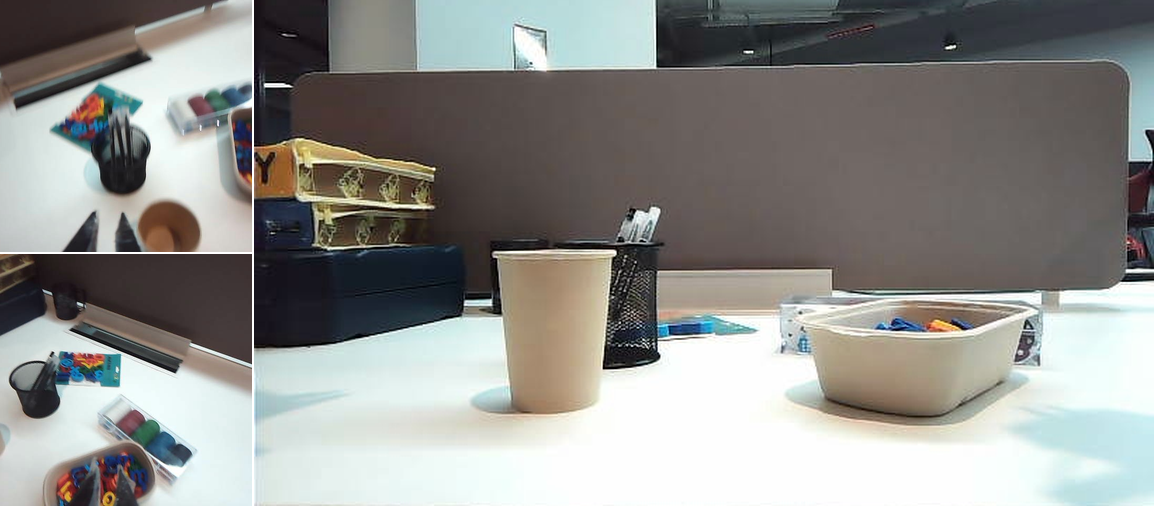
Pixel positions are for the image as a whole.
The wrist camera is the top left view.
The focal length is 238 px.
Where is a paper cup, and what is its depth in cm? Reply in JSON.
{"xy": [168, 228], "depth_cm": 36.6}
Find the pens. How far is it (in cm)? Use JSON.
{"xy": [118, 137], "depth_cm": 37.4}
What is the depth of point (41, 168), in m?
0.45
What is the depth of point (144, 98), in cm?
56.1
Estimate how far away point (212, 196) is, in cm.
40.8
